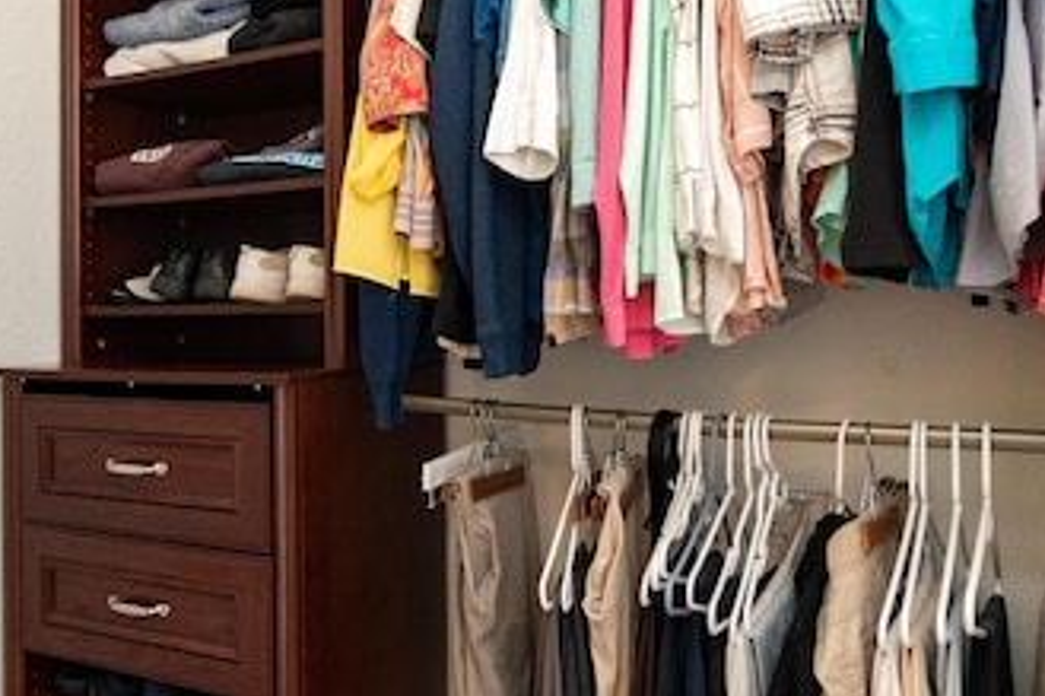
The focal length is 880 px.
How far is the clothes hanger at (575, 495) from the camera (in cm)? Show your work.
Endpoints: (582, 405), (555, 612)
Actual size ≈ 29.2 cm
Apparent size = √((582 - 555)² + (612 - 405)²) = 209 px
Distance = focal length × actual size / apparent size = 880 × 29.2 / 209 = 122.9 cm
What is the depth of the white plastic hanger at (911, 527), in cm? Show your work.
Endpoints: (927, 426), (890, 650)
Actual size ≈ 26.6 cm
Apparent size = √((927 - 890)² + (650 - 426)²) = 227 px
Distance = focal length × actual size / apparent size = 880 × 26.6 / 227 = 103.1 cm
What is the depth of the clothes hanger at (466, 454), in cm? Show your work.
Endpoints: (498, 405), (426, 506)
Actual size ≈ 19.4 cm
Apparent size = √((498 - 426)² + (506 - 405)²) = 124 px
Distance = focal length × actual size / apparent size = 880 × 19.4 / 124 = 137.7 cm
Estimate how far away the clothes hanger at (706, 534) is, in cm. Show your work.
Endpoints: (735, 417), (671, 606)
Actual size ≈ 25.8 cm
Apparent size = √((735 - 671)² + (606 - 417)²) = 200 px
Distance = focal length × actual size / apparent size = 880 × 25.8 / 200 = 113.5 cm
